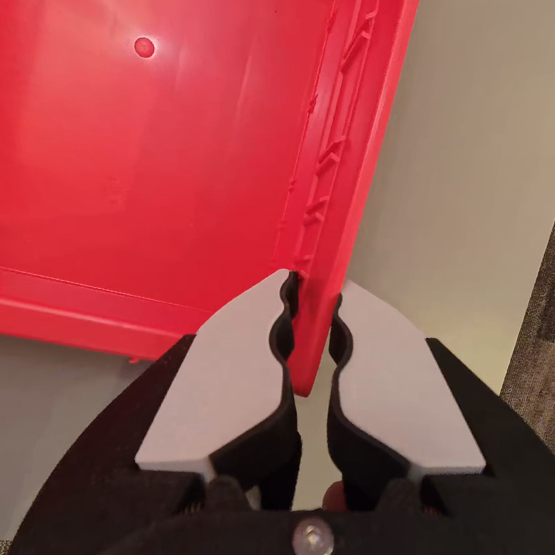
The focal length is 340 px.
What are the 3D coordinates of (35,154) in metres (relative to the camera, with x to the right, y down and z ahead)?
(-0.121, -0.061, 0.195)

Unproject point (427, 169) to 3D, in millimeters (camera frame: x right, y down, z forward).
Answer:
(98, -68, 218)

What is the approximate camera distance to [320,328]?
117 mm

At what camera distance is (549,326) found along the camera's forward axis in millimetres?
974

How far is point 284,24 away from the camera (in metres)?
0.204

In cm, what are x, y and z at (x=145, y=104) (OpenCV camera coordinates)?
(-6.8, -9.0, 19.9)

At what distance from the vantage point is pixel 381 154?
215 mm

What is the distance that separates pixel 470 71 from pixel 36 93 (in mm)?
248

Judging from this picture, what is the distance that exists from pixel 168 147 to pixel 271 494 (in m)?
0.217

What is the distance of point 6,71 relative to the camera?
7.61 inches

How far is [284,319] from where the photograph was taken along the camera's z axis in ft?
0.327

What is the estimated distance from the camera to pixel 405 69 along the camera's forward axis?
21.5 centimetres

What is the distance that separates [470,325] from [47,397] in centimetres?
26.4

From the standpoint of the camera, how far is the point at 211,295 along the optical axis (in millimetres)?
205

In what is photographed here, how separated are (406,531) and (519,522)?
2.0cm

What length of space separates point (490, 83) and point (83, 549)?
0.290 meters

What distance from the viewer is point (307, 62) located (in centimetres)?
20.6
